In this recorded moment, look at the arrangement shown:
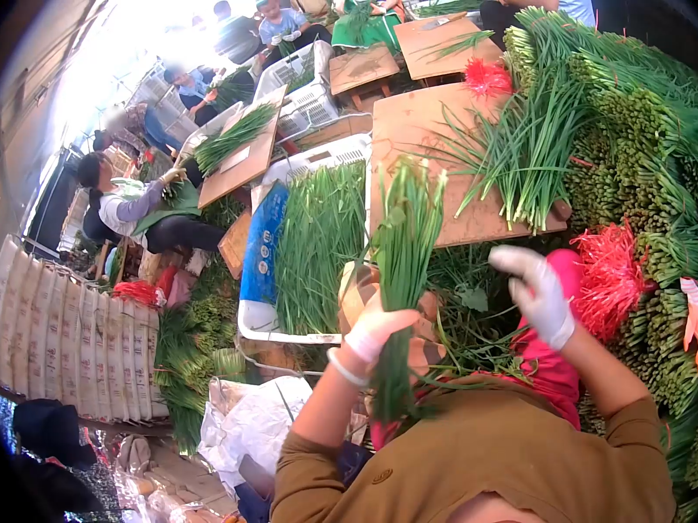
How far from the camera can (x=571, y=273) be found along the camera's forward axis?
37.2cm

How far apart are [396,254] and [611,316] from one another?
0.401 meters

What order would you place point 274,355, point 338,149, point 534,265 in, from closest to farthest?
point 534,265
point 338,149
point 274,355

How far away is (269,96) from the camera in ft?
3.852

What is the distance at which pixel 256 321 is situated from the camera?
834mm

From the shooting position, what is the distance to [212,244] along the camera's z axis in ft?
4.117

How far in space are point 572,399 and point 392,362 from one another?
14.32 inches

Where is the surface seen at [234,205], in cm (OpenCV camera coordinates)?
(-60.8, -29.1, 130.9)

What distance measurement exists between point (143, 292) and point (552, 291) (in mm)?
1610

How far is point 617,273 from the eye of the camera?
276mm

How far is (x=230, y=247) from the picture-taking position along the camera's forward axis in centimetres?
112.6

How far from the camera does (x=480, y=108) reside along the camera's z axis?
2.061 feet

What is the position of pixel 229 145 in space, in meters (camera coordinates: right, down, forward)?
(-0.560, -0.529, 1.068)

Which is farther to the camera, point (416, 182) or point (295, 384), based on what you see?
point (295, 384)

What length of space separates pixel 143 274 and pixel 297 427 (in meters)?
1.747

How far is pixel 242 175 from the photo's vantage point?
964mm

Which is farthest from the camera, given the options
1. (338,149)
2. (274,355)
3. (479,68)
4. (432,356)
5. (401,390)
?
(274,355)

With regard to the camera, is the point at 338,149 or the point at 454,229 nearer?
the point at 454,229

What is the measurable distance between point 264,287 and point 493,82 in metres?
1.031

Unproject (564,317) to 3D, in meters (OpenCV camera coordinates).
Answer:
(0.279, 0.074, 0.262)

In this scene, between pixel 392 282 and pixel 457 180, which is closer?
pixel 392 282

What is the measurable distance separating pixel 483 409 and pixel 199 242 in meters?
1.377

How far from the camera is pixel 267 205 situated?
3.234 feet
